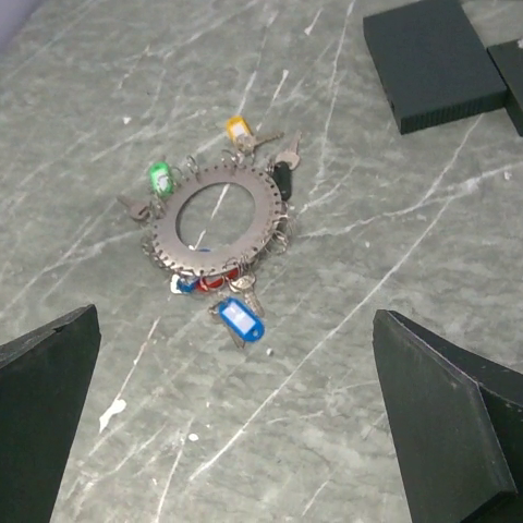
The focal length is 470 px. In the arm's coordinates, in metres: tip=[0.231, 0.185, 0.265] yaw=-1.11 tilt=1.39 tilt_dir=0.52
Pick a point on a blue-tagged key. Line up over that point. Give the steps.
Blue-tagged key: pixel (234, 313)
Where the gripper would land: (343, 439)
Gap right in the image ≈ -0.088 m
Gap up in the image ≈ 0.111 m
Image right, in the arm's axes = (cos(yaw), sin(yaw)) = (cos(-1.11), sin(-1.11)) = (0.445, -0.896)
Image up, in the arm's axes = (-sin(yaw), cos(yaw)) = (0.896, 0.445)
Move = gap right × image right + gap up × image up = -0.088 × (0.445, -0.896) + 0.111 × (0.896, 0.445) = (0.060, 0.128) m
Target = tip + move = (0.231, 0.185) + (0.060, 0.128) = (0.291, 0.313) m
Length of the move = √(0.060² + 0.128²) = 0.141 m
Lined up already (within 0.02 m)? 0.141 ≥ 0.02, so no
